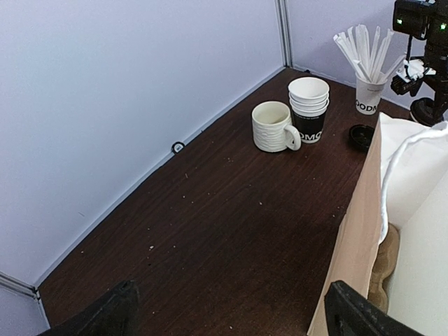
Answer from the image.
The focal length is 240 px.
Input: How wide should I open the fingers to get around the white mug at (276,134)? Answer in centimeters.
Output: Approx. 9.1 cm.
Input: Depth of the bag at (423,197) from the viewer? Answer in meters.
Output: Approx. 0.255 m.
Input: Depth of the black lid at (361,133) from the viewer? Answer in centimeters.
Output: Approx. 52.5 cm.
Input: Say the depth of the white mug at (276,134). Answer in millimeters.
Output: Approx. 515 mm.
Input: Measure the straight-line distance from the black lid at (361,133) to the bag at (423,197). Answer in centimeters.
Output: Approx. 30.8 cm.
